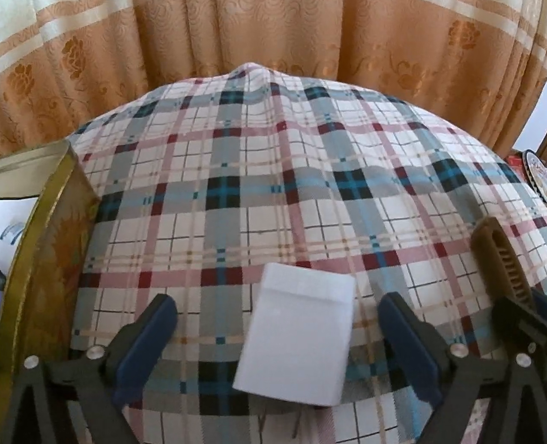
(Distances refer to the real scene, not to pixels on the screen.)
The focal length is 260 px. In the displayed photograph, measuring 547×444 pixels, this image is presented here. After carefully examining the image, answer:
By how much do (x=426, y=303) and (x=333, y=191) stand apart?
3.27 inches

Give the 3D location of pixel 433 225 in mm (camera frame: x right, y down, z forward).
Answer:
(96, 2, 137)

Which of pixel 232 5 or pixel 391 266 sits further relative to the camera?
pixel 232 5

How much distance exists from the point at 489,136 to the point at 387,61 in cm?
32.6

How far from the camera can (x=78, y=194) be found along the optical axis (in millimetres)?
125

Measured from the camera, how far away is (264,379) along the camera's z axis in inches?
3.06

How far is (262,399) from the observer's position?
89 mm

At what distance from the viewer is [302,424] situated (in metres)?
0.08

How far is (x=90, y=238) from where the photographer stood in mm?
137

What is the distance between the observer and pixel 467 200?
0.14 m

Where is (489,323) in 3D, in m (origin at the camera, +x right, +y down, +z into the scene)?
(0.117, 0.054, 0.098)

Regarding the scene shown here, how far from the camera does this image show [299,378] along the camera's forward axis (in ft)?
0.26

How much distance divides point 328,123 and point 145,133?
0.14m

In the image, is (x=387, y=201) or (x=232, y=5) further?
(x=232, y=5)

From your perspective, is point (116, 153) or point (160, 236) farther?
point (116, 153)

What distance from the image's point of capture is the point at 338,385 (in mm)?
76

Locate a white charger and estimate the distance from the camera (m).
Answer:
(299, 347), 0.084 m

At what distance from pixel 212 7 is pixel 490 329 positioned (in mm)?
465
